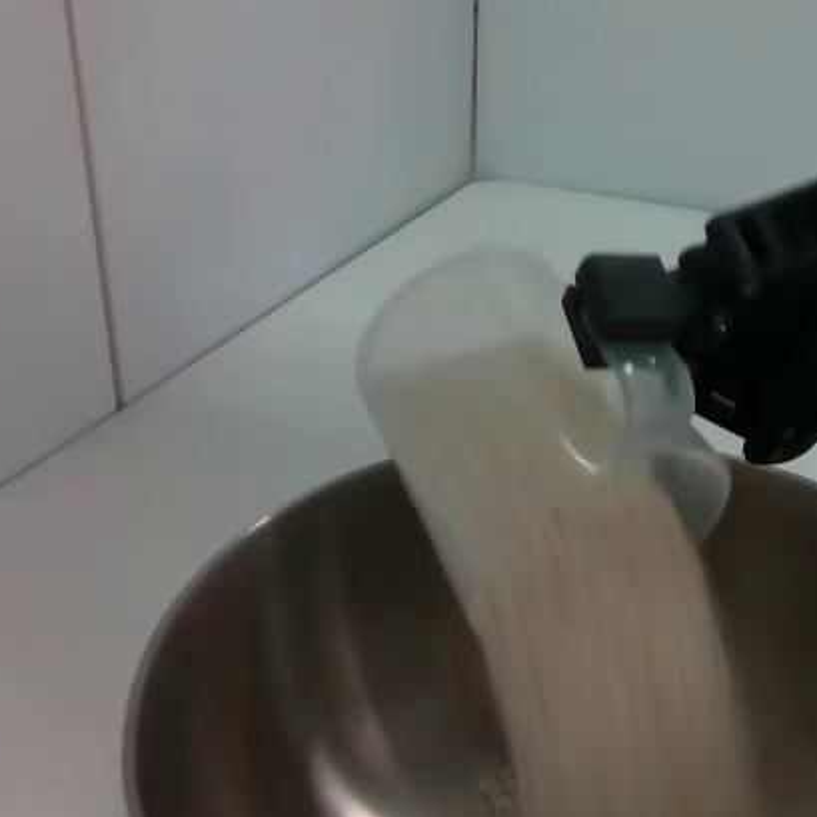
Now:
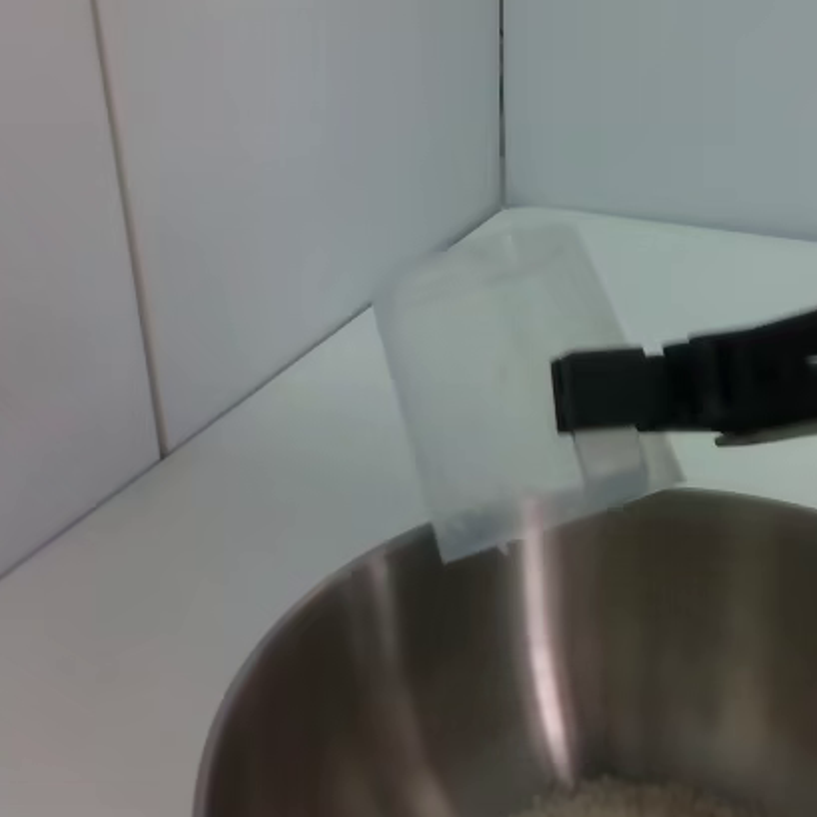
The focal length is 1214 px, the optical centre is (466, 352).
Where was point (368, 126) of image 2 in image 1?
[338, 89]
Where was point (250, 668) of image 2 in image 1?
[190, 596]
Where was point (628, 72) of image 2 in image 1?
[601, 49]
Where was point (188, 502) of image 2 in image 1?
[143, 453]
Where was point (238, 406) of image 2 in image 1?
[198, 362]
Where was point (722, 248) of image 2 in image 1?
[687, 228]
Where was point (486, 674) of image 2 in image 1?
[429, 618]
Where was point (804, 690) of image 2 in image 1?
[740, 642]
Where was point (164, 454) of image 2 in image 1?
[121, 405]
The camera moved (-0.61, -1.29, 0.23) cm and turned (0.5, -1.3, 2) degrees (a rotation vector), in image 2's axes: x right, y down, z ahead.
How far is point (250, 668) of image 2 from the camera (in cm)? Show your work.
Same point in image 1: (190, 596)
Lens distortion: small
Without the rotation = (190, 596) rotated by (-0.5, 1.3, -2) degrees = (227, 615)
Shift in y = 615 - 668 = -53 px
Pixels from centre = 615 - 352 = 263 px
Depth = (focal length × move down - pixels from centre × move ahead) / shift = (1214 × (-1.29) - 263 × 0.23) / (-53) = (-1566.06 - 60.49) / (-53) = -1626.55 / (-53) = 30.7 cm
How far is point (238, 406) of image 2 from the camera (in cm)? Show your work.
Same point in image 1: (198, 362)
Lens distortion: small
Without the rotation = (198, 362) rotated by (-0.5, 1.3, -2) degrees = (227, 381)
Shift in y = 381 - 406 = -25 px
Pixels from centre = 381 - 352 = 29 px
Depth = (focal length × move down - pixels from centre × move ahead) / shift = (1214 × (-1.29) - 29 × 0.23) / (-25) = (-1566.06 - 6.67) / (-25) = -1572.73 / (-25) = 62.9 cm
